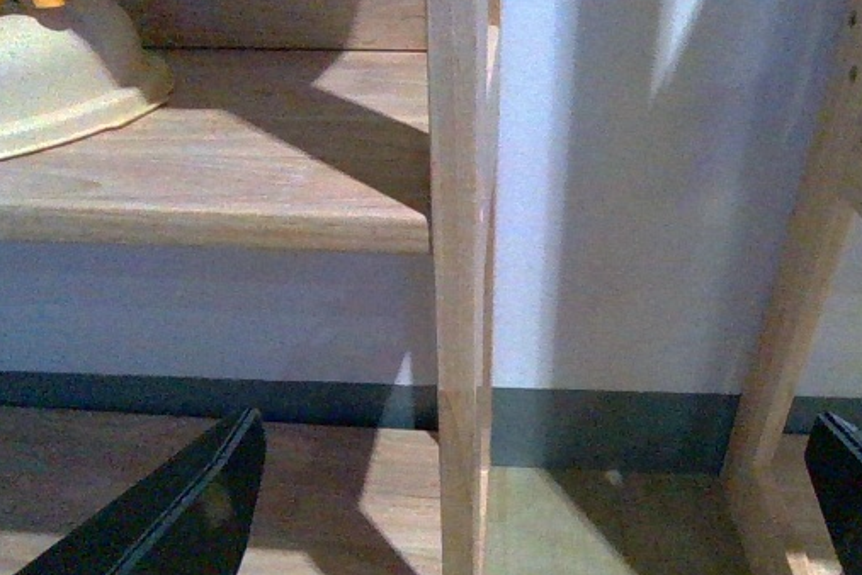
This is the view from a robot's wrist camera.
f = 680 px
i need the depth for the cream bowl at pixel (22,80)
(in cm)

30.6 centimetres

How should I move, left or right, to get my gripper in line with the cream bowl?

Left

